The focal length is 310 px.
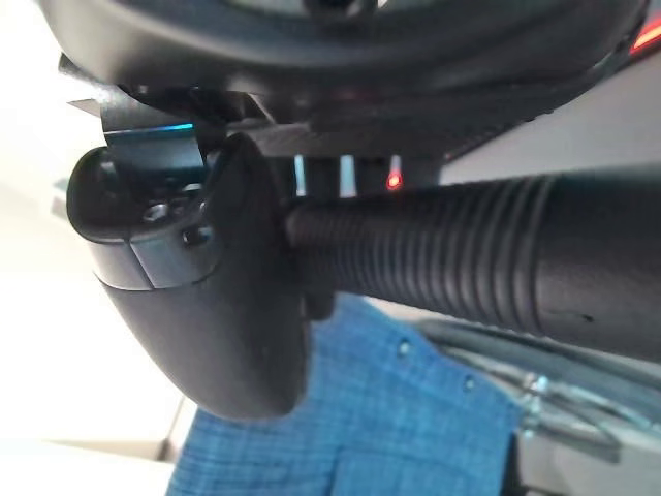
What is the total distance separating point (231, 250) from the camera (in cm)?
5.9

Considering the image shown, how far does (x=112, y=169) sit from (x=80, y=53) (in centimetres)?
2.1

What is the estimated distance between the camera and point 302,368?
8.9 cm

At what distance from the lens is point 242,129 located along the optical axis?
0.212ft

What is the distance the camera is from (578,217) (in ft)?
0.160

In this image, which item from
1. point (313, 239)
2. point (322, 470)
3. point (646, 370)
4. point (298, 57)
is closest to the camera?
point (298, 57)

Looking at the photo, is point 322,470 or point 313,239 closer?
point 313,239

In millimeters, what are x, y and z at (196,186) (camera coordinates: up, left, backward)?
(13, 24, -57)

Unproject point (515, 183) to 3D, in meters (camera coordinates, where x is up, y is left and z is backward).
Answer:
(0.014, -0.034, -0.056)

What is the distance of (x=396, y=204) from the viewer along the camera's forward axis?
68 millimetres

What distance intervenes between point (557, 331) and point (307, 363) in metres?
0.063

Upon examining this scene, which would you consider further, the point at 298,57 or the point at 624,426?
the point at 624,426

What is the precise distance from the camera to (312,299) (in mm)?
91

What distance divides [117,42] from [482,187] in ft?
0.208

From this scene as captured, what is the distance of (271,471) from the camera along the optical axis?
0.461ft

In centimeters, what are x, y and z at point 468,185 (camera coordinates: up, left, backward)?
(1.5, -2.8, -6.2)

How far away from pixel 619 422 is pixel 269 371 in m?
0.358

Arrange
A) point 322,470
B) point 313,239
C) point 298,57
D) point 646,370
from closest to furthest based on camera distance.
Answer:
point 298,57
point 313,239
point 322,470
point 646,370

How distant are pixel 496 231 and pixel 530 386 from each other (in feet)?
0.921

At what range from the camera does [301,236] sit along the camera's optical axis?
0.260 ft

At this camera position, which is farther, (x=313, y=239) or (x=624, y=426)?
(x=624, y=426)

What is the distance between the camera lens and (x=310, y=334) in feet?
0.329

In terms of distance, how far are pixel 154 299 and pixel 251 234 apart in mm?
22
